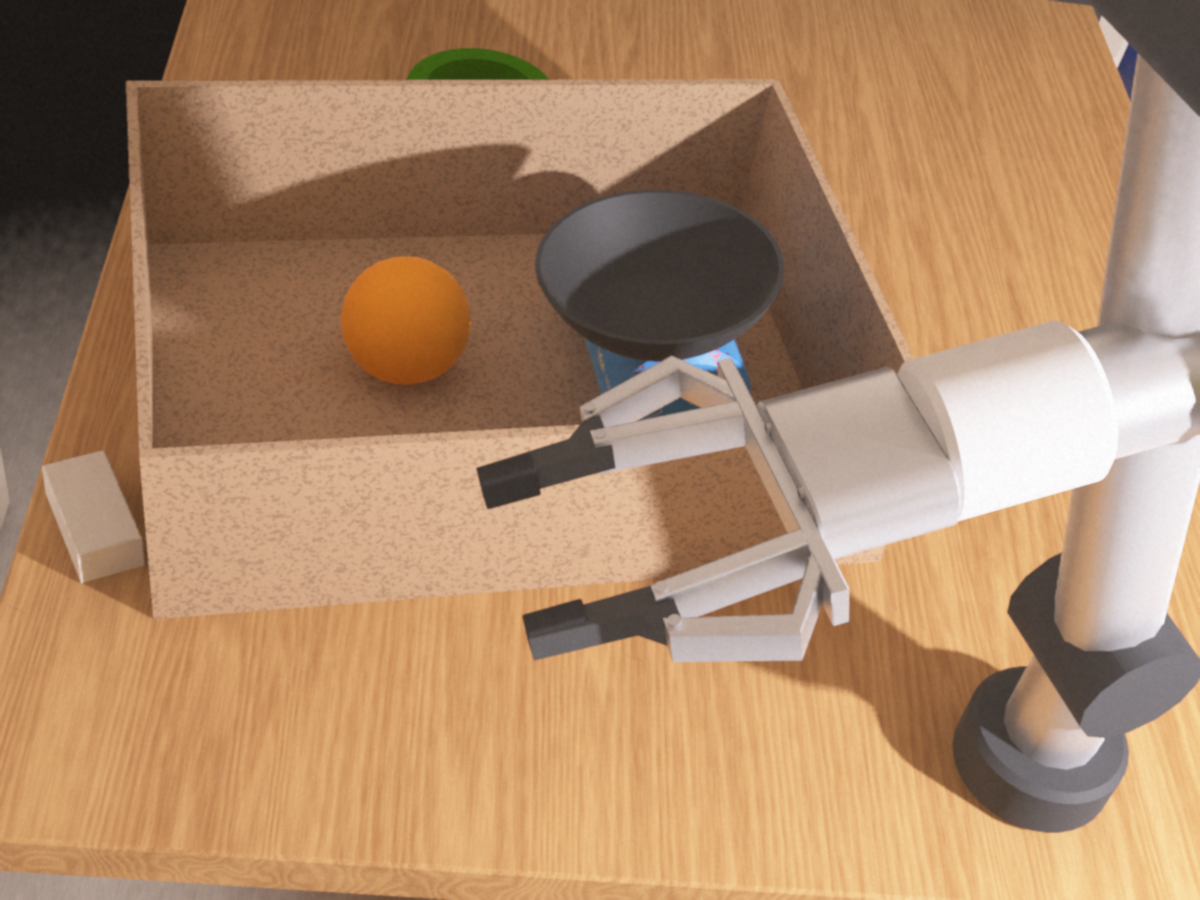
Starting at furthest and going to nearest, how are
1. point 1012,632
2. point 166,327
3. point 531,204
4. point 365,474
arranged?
point 531,204
point 166,327
point 1012,632
point 365,474

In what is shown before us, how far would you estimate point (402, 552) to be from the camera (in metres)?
0.851

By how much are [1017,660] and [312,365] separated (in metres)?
0.439

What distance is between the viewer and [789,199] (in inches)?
40.74

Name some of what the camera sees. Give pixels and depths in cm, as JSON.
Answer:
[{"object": "bowl", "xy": [659, 273], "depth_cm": 95.3}]

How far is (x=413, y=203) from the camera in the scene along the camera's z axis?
3.482ft

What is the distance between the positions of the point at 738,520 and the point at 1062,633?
0.636 ft

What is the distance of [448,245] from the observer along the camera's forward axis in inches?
42.55

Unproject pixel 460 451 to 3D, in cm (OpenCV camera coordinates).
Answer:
(-6.8, 0.1, 80.5)

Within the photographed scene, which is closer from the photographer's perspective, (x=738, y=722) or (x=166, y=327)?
(x=738, y=722)

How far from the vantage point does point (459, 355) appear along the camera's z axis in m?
0.967

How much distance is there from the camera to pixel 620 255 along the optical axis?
951 mm

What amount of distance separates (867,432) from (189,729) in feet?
1.299

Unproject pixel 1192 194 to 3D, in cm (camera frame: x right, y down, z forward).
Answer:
(19.0, -8.2, 53.1)

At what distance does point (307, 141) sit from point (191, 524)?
306 mm

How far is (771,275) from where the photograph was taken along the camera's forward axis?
35.69 inches

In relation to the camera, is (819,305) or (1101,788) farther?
(819,305)

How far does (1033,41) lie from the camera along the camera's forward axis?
137.1cm
